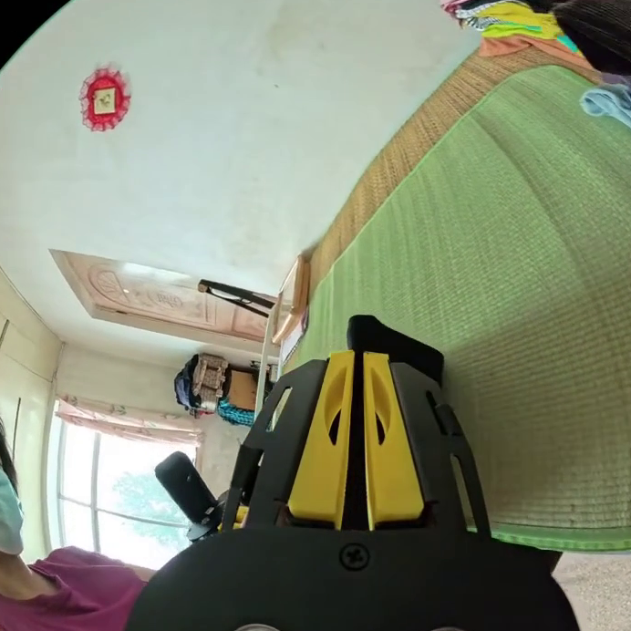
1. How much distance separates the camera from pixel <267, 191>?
I'd estimate 5.1 feet.
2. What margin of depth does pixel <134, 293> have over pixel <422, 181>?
6.8 feet.
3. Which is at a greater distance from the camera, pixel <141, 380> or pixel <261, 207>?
Pixel <141, 380> is farther.
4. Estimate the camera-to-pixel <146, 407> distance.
The camera is 13.8 feet from pixel <146, 407>.
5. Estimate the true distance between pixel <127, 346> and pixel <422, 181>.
Close to 16.4 feet.
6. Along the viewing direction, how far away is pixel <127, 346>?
Roughly 13.1 feet.
